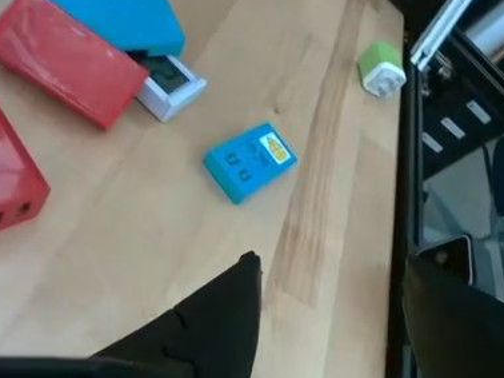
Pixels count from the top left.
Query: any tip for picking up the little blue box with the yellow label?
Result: grip it gently by its two long sides and lift straight up.
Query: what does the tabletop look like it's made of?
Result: light wood
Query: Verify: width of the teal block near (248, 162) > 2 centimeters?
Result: yes
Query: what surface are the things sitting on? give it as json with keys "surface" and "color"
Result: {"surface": "wooden table", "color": "light tan"}
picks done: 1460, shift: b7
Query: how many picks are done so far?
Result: 1460 picks
